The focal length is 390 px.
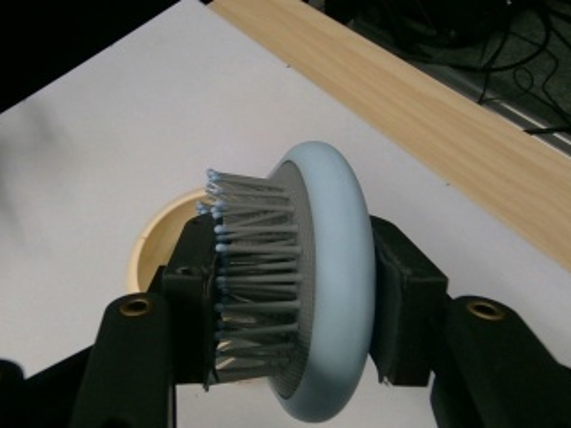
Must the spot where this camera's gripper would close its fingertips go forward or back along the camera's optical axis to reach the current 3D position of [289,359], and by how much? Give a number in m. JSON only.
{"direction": "back", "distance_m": 0.024}

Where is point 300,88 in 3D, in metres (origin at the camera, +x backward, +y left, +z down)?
(-0.388, -0.014, -0.125)

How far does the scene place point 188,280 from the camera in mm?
71

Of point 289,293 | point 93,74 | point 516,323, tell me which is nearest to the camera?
point 516,323

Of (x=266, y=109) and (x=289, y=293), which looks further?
(x=266, y=109)

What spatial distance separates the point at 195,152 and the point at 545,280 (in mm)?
293

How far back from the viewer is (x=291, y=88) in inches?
15.34

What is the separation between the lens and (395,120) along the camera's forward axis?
1.252 ft

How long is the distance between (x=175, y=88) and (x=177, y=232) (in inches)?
9.74

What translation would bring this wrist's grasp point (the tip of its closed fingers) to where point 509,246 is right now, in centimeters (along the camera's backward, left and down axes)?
(-17.5, -15.9, 1.7)

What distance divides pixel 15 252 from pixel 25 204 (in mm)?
53

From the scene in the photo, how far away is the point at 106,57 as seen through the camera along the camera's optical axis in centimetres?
45.4

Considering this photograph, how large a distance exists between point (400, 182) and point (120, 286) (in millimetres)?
243

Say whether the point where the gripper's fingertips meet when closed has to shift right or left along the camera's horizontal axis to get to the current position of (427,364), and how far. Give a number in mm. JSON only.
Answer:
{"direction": "right", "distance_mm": 30}

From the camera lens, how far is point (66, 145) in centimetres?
39.1

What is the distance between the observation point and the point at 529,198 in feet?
1.073

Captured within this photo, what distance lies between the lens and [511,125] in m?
0.363

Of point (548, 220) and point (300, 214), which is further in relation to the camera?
point (548, 220)

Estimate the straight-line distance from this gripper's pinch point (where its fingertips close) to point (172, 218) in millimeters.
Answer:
124

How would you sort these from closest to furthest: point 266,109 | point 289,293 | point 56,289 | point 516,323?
point 516,323 → point 289,293 → point 56,289 → point 266,109

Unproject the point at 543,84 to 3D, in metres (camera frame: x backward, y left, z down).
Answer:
(-1.236, -0.767, -0.388)

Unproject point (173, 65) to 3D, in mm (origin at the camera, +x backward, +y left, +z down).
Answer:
(-431, 128, -170)

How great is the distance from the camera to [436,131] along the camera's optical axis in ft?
1.213

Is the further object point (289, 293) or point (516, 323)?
point (289, 293)

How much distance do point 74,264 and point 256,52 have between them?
11.31 inches

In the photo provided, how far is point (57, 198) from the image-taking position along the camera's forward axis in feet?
1.175

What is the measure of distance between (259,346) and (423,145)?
1.049ft
